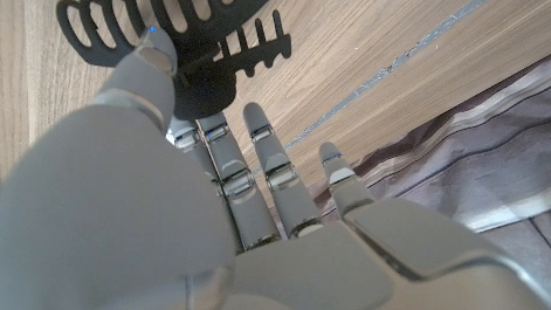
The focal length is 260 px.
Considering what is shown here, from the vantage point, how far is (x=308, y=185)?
0.741 meters

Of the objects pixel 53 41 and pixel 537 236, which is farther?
pixel 537 236

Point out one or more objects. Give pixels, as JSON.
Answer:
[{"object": "hair clip", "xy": [180, 19]}]

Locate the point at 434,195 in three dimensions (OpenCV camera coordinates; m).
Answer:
(0.304, 0.076, 0.537)

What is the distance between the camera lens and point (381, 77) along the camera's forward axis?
37.7cm

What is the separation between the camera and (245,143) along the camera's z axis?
427 millimetres

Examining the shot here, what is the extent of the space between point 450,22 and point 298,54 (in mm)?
174

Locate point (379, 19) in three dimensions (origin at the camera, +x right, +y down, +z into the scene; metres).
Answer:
(0.100, -0.121, 0.283)

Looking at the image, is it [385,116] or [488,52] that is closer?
[488,52]

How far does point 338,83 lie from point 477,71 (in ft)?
0.790

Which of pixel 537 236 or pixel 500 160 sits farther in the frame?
pixel 500 160

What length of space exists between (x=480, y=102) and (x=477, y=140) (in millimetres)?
66

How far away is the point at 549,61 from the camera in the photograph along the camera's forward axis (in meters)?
0.468

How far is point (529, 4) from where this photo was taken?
338mm

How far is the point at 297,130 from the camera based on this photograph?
44.1 centimetres

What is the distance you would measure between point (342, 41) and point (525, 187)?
40.6cm

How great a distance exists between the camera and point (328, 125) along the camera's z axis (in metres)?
0.457

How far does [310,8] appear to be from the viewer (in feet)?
0.805
